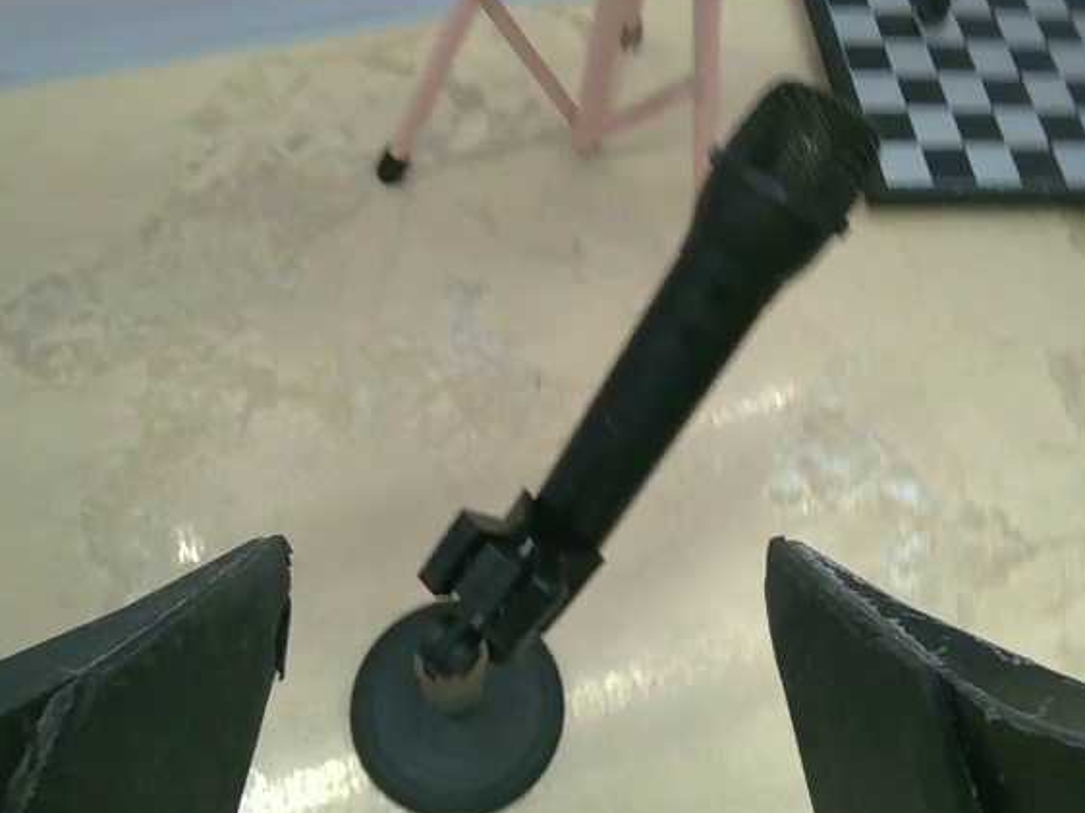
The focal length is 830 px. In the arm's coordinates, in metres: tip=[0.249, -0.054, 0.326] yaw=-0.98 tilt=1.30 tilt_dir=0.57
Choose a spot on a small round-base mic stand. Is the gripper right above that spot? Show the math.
Small round-base mic stand: pixel (456, 713)
Where the gripper would land: (497, 726)
Error right in the image ≈ -0.021 m
Error up in the image ≈ 0.005 m
Image right, in the arm's axes = (cos(yaw), sin(yaw)) = (cos(-0.98), sin(-0.98)) = (0.557, -0.830)
Image up, in the arm's axes = (-sin(yaw), cos(yaw)) = (0.830, 0.557)
Move = error right × image right + error up × image up = -0.021 × (0.557, -0.830) + 0.005 × (0.830, 0.557) = (-0.008, 0.020) m
Target = tip + move = (0.249, -0.054) + (-0.008, 0.020) = (0.241, -0.034) m
Length of the move = √((-0.008)² + 0.020²) = 0.022 m
Lined up (within 0.02 m)? 0.022 ≥ 0.02, so no
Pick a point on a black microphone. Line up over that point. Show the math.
Black microphone: pixel (703, 321)
Where the gripper would land: (497, 726)
Error right in the image ≈ 0.058 m
Error up in the image ≈ 0.099 m
Image right, in the arm's axes = (cos(yaw), sin(yaw)) = (cos(-0.98), sin(-0.98)) = (0.557, -0.830)
Image up, in the arm's axes = (-sin(yaw), cos(yaw)) = (0.830, 0.557)
Move = error right × image right + error up × image up = 0.058 × (0.557, -0.830) + 0.099 × (0.830, 0.557) = (0.114, 0.007) m
Target = tip + move = (0.249, -0.054) + (0.114, 0.007) = (0.363, -0.047) m
Length of the move = √(0.114² + 0.007²) = 0.114 m
Lined up to begin with (within 0.02 m)? 0.114 ≥ 0.02, so no
